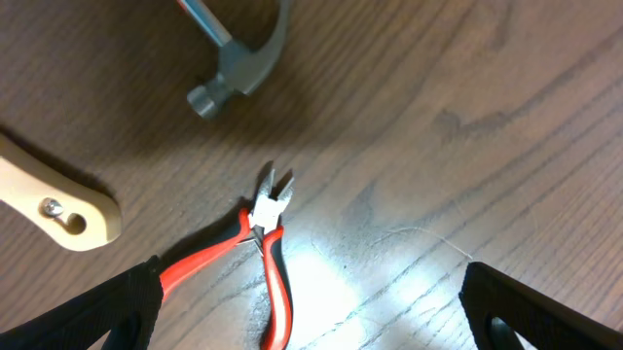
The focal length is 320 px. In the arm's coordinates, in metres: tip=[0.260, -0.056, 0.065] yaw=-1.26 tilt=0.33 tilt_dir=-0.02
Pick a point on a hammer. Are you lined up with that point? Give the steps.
Hammer: pixel (244, 62)
Where the gripper would land: (293, 221)
Offset right in the picture ≈ -0.023 m
Offset up in the picture ≈ 0.080 m
Picture right, in the arm's axes = (cos(yaw), sin(yaw)) = (cos(-1.26), sin(-1.26)) = (0.306, -0.952)
Picture up, in the arm's axes = (-sin(yaw), cos(yaw)) = (0.952, 0.306)
Move = offset right * picture right + offset up * picture up = -0.023 * (0.306, -0.952) + 0.080 * (0.952, 0.306) = (0.069, 0.046) m
Target = tip + move = (0.260, -0.056) + (0.069, 0.046) = (0.329, -0.010) m
Distance to move = sqrt(0.069^2 + 0.046^2) = 0.083 m
Lined up (within 0.02 m)? 0.083 >= 0.02, so no
